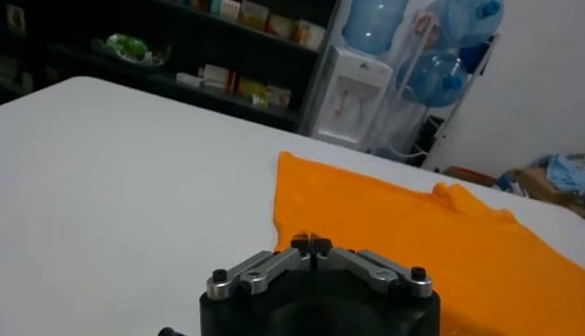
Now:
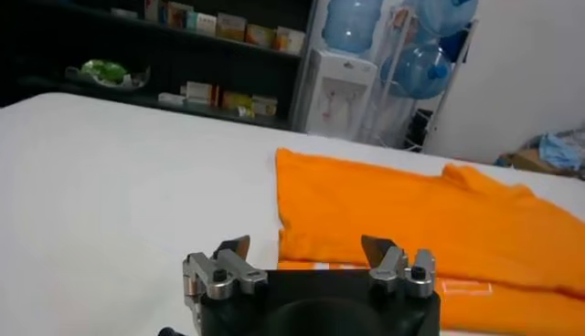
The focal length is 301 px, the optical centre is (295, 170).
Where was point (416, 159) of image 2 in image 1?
[411, 173]
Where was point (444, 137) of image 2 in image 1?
[453, 146]
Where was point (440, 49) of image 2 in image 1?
[458, 60]
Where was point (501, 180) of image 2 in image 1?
[488, 203]
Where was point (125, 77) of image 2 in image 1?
[147, 54]
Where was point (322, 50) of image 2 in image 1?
[340, 48]
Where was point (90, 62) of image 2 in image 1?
[115, 36]
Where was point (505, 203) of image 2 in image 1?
[487, 226]
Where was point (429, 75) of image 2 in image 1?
[444, 84]
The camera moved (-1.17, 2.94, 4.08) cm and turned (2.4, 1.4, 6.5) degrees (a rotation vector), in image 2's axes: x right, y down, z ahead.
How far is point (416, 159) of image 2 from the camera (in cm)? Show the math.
Same point in image 1: (411, 173)
Lens distortion: small
Without the rotation = (411, 173) rotated by (-2.4, -1.4, -6.5) degrees = (403, 173)
Parallax in y = 173 - 159 = 14 px
Pixels from centre = 173 - 170 = 3 px
Depth = (focal length * move down - pixels from centre * move ahead) / parallax = (301 * 2.94 - 3 * 4.08) / 14 = (884.94 - 12.24) / 14 = 872.7 / 14 = 62.3 cm
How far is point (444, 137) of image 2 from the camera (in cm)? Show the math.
Same point in image 1: (453, 146)
Lens distortion: small
Without the rotation = (453, 146) rotated by (-2.4, -1.4, -6.5) degrees = (440, 142)
Parallax in y = 142 - 137 = 5 px, too small to triangulate
Estimated depth ≈ 211.1 cm
